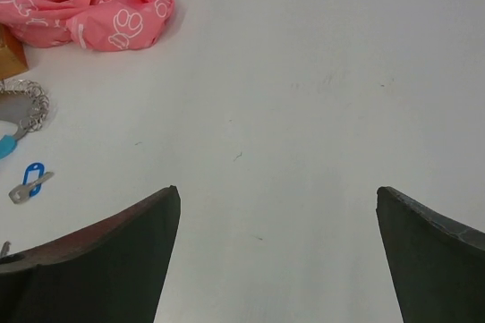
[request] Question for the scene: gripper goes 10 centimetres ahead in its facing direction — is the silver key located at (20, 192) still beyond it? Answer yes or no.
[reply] yes
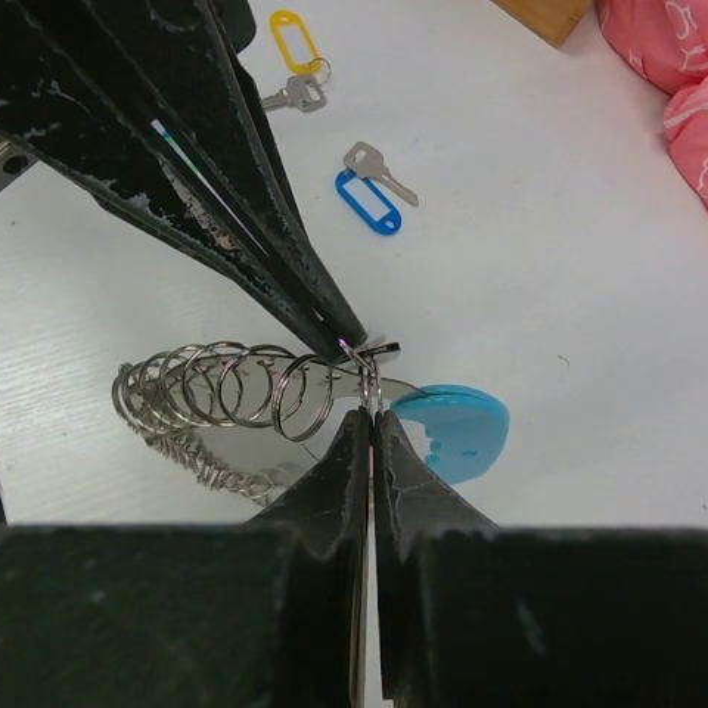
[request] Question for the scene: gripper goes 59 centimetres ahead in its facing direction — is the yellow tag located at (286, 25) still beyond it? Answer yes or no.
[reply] no
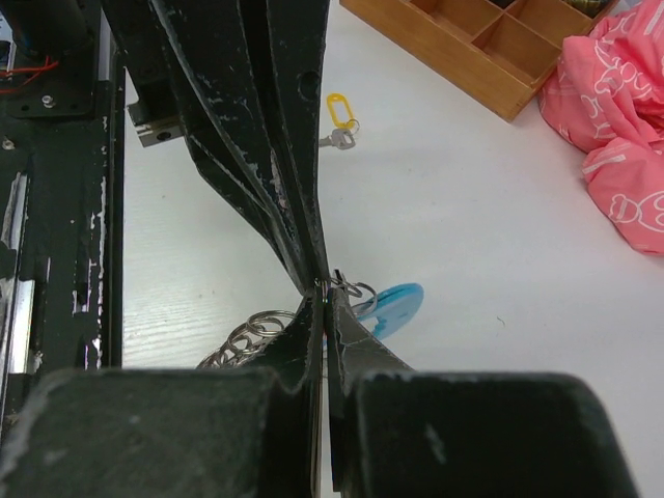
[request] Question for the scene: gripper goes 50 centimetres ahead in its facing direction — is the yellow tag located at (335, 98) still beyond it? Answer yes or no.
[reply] no
